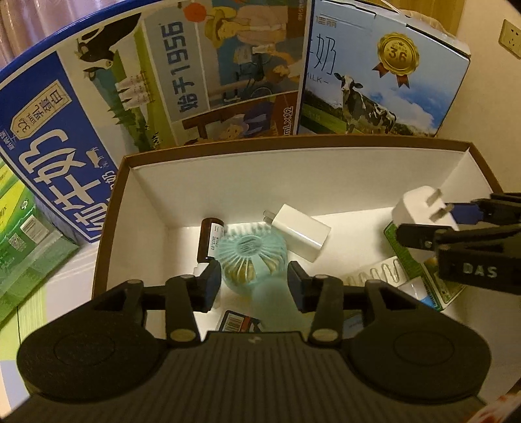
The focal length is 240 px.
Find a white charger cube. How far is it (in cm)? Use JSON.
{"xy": [300, 233], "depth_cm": 21.3}
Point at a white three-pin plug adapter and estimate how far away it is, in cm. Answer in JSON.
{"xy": [420, 211], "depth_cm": 16.2}
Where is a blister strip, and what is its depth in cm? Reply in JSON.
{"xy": [374, 273], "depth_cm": 18.5}
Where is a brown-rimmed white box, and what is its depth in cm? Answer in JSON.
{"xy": [227, 143], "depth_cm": 17.2}
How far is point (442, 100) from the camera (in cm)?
17.4
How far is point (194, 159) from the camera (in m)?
0.177
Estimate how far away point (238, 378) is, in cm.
4.5
